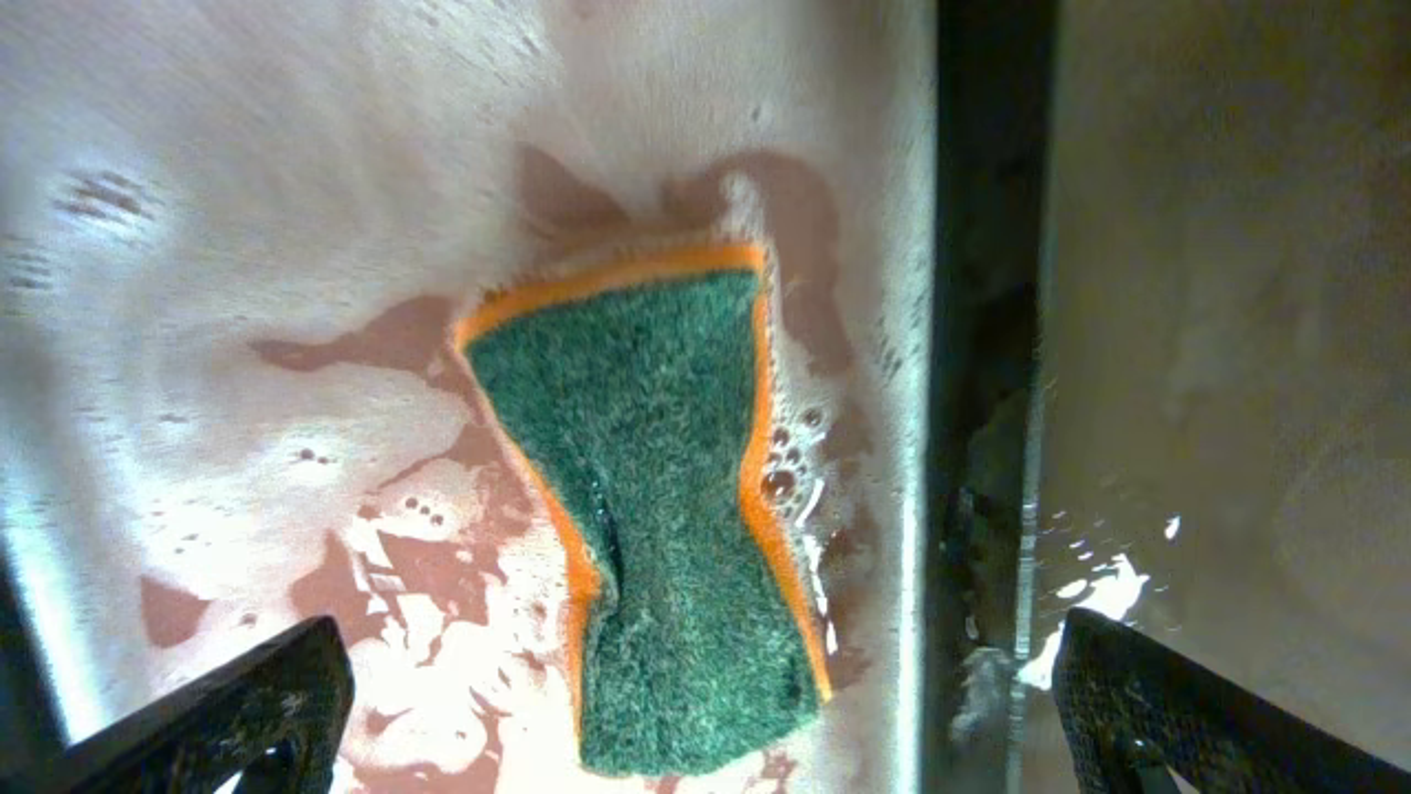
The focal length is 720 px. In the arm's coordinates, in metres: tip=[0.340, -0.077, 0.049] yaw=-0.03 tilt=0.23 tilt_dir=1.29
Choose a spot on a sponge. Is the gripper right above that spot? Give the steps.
Sponge: pixel (620, 351)
Spot straight below the gripper: (690, 547)
Gap right in the image ≈ -0.011 m
Gap up in the image ≈ 0.036 m
Image right, in the arm's axes = (cos(yaw), sin(yaw)) = (cos(-0.03), sin(-0.03)) = (1.000, -0.030)
Image up, in the arm's axes = (-sin(yaw), cos(yaw)) = (0.030, 1.000)
Move = gap right * image right + gap up * image up = -0.011 * (1.000, -0.030) + 0.036 * (0.030, 1.000) = (-0.010, 0.036) m
Target = tip + move = (0.340, -0.077) + (-0.010, 0.036) = (0.330, -0.041) m
Length of the move = sqrt((-0.010)^2 + 0.036^2) = 0.037 m
Lined up (within 0.02 m)? 0.037 >= 0.02, so no
